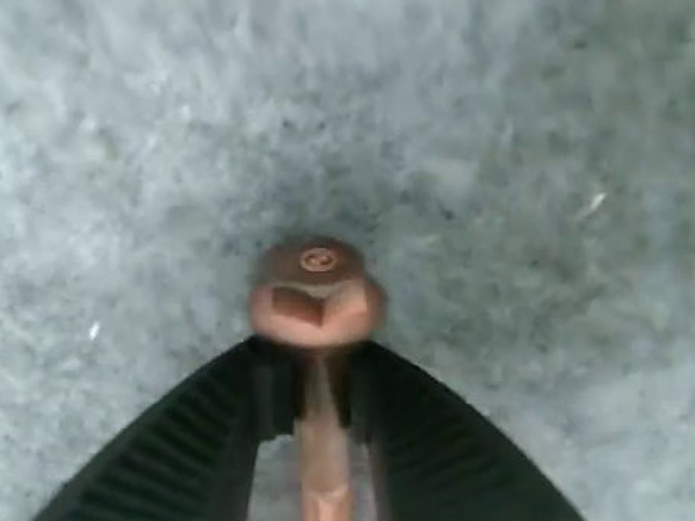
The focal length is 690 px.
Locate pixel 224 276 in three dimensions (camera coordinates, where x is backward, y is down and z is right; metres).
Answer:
(-0.112, 0.003, -0.020)

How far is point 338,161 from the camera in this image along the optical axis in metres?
0.103

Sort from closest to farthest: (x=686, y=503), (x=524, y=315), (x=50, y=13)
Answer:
(x=50, y=13) < (x=524, y=315) < (x=686, y=503)

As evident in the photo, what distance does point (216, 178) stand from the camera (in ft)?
0.342

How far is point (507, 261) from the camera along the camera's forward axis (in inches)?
4.41

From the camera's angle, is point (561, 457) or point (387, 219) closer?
point (387, 219)

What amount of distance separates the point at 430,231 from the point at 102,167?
0.167ft

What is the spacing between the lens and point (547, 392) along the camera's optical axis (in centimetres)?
12.5

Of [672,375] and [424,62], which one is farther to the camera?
[672,375]

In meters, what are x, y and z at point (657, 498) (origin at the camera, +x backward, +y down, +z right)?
(-0.138, 0.046, 0.060)

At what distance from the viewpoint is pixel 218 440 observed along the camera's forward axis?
0.099 meters

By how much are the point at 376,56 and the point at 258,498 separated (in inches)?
3.40

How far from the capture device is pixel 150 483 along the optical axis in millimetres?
92

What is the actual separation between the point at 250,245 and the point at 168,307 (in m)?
0.018

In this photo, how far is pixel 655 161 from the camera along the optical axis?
0.343 ft

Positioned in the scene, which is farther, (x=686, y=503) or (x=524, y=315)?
(x=686, y=503)

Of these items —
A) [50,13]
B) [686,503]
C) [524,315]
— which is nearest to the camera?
[50,13]

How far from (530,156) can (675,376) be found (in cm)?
5.1

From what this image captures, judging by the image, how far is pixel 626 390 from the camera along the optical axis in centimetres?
12.5

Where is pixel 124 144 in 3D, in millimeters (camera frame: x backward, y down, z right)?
(-101, -17, -33)

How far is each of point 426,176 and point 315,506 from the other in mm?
60

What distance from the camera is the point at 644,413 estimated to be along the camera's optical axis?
128 mm

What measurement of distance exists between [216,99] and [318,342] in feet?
0.130
